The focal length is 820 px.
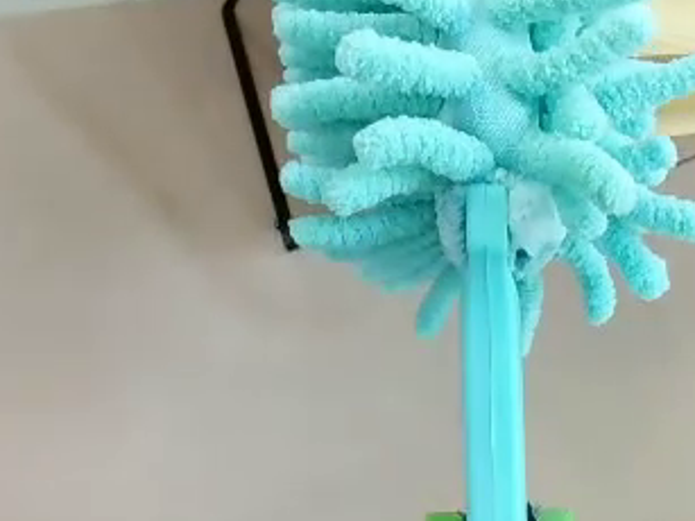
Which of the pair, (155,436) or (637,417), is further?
(637,417)

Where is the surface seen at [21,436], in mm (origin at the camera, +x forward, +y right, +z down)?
(520, -223, 114)

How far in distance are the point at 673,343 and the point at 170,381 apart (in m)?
0.495

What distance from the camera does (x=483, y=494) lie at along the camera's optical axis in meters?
0.122

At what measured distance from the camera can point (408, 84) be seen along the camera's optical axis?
0.431 feet

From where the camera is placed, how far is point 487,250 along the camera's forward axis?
0.134 meters

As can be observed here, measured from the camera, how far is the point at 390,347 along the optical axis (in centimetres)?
64.5

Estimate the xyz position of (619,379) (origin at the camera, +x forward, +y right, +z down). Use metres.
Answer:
(0.734, 0.254, 0.109)

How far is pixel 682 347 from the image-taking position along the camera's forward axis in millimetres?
778

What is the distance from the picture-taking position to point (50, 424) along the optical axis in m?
0.530

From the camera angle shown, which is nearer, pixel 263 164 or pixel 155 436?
pixel 155 436

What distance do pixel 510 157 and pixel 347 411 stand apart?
1.644 ft

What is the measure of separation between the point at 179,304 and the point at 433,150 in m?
0.476

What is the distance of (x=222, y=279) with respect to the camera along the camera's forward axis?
602 millimetres

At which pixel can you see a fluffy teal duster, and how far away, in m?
(451,44), 0.139 m

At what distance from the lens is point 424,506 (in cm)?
62.7

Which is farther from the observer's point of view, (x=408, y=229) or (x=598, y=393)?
(x=598, y=393)

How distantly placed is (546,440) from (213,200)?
0.348m
